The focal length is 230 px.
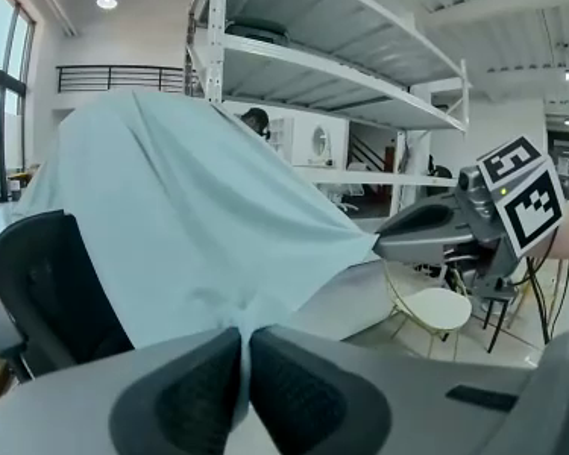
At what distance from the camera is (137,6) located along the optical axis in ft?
12.056

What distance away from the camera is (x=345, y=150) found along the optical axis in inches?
157.16

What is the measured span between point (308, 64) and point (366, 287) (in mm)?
1116

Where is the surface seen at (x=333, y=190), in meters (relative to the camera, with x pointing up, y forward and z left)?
(0.653, 4.092, -0.872)

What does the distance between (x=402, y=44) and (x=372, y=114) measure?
0.497 m

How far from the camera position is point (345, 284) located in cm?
118.5

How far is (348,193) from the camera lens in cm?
388.5

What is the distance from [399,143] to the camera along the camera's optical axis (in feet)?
6.562

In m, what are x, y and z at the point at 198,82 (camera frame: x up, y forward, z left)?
(0.704, 0.928, 0.397)

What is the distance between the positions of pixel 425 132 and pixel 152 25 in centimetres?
690.0

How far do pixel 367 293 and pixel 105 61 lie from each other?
7.394 metres

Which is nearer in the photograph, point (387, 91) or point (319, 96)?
point (387, 91)

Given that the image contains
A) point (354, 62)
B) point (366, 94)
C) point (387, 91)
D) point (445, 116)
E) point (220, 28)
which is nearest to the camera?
point (220, 28)

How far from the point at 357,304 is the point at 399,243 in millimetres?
1126

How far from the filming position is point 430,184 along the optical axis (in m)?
1.288

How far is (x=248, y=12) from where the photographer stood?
891 millimetres

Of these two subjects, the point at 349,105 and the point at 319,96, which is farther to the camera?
the point at 349,105

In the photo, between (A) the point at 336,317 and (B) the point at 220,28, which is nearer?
(B) the point at 220,28

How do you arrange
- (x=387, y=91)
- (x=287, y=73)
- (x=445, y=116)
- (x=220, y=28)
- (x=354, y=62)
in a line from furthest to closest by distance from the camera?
(x=354, y=62) > (x=445, y=116) > (x=387, y=91) > (x=287, y=73) > (x=220, y=28)

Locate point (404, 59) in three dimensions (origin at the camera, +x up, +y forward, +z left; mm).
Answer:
(1141, 1337, -894)

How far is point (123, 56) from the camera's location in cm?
413.9

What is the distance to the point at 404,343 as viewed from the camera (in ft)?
4.152

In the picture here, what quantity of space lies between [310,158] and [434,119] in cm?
331.6
